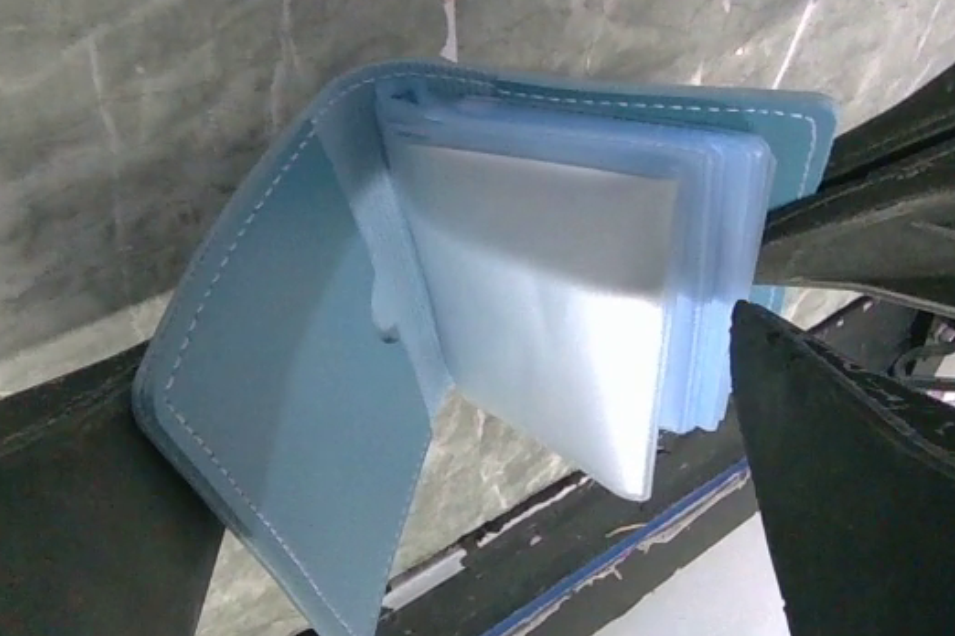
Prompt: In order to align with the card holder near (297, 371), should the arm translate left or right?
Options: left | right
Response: left

